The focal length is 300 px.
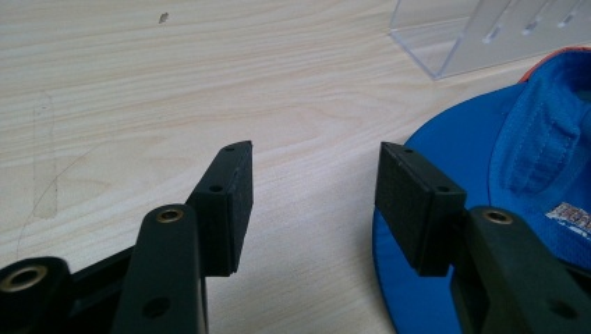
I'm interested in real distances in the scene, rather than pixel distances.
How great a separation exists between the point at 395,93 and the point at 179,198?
6.12 inches

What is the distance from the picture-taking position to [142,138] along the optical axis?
169 millimetres

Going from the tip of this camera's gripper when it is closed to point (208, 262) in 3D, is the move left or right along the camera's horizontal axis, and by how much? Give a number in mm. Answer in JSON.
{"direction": "left", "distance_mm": 34}

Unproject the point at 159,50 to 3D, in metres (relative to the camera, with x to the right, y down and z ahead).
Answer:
(-0.096, -0.083, 0.213)

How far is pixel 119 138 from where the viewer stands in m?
0.167

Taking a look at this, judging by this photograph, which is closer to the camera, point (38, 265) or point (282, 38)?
point (38, 265)

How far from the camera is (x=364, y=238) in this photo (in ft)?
0.482

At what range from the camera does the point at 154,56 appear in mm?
209

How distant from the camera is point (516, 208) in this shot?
0.505ft

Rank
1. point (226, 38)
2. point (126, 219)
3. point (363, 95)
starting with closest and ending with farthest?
point (126, 219), point (363, 95), point (226, 38)

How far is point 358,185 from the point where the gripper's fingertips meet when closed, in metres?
0.058

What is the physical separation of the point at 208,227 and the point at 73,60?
0.637 ft

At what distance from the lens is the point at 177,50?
0.215 meters

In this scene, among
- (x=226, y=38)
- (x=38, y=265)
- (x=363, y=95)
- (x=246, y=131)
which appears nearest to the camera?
(x=38, y=265)

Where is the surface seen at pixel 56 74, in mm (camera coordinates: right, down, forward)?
(-152, -59, 191)

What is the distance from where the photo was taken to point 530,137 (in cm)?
15.2

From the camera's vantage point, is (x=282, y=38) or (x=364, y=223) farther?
(x=282, y=38)

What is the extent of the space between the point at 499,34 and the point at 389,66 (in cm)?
7.4

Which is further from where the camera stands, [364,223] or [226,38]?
[226,38]

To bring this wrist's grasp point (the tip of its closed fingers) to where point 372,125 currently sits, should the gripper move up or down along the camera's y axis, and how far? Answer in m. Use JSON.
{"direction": "up", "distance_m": 0.028}

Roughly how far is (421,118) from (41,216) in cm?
21.6

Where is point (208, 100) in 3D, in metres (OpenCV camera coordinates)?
(-0.055, -0.042, 0.189)

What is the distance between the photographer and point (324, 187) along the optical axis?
162 millimetres

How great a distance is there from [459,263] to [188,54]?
20.9 centimetres

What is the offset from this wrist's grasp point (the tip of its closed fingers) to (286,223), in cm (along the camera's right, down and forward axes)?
(-1.4, 2.5, 3.6)

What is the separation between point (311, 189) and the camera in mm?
160

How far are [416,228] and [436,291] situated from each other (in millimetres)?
59
